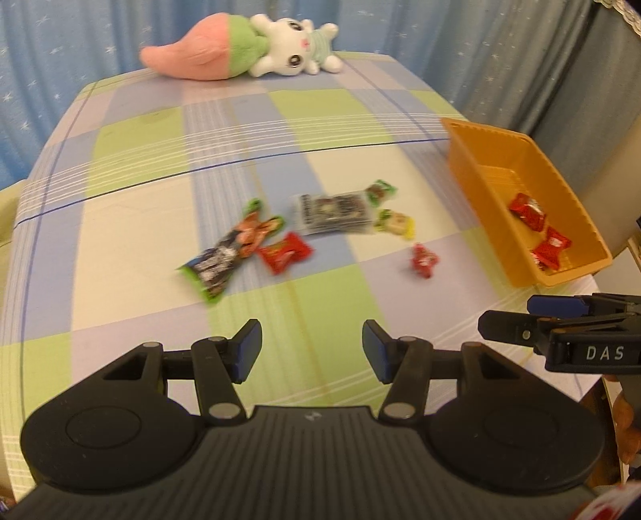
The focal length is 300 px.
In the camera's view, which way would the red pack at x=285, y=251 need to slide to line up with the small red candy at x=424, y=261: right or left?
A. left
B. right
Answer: B
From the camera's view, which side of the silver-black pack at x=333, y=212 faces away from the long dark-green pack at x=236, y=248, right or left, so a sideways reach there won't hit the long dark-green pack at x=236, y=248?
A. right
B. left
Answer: A
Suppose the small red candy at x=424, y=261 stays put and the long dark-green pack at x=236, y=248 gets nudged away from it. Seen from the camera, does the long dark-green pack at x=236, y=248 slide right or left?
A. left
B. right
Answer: A
